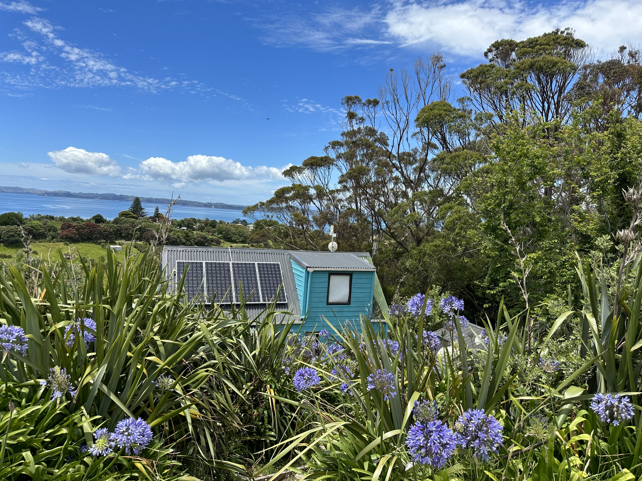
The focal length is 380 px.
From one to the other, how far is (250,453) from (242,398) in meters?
0.39

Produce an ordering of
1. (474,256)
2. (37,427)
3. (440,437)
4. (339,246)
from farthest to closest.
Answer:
(339,246) → (474,256) → (37,427) → (440,437)

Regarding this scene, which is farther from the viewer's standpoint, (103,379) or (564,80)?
(564,80)

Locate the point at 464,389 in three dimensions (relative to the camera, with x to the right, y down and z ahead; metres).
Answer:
(0.79, 0.82, 2.10)

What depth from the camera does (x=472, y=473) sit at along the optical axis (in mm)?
1831

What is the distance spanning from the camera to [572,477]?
1644 millimetres

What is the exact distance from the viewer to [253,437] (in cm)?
262

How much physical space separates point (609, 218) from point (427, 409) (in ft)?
48.0

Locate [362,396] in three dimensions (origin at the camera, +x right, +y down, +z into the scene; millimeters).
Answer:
(244, 909, 2207)

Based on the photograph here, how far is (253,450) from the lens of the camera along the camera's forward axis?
285cm

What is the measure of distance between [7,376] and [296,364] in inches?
74.3

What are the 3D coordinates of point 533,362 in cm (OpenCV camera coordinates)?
(123, 71, 220)

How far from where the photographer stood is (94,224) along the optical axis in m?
14.0

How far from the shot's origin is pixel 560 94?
2114cm

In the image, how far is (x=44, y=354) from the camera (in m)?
2.05

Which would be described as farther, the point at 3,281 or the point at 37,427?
the point at 3,281

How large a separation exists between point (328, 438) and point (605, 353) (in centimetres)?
153

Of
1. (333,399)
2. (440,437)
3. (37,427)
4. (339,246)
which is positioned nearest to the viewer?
(440,437)

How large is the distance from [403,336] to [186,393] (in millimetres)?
1397

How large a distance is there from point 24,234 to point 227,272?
8035mm

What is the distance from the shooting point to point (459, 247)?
58.2ft

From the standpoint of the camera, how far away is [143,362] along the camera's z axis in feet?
7.12

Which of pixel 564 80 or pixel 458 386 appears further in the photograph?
pixel 564 80
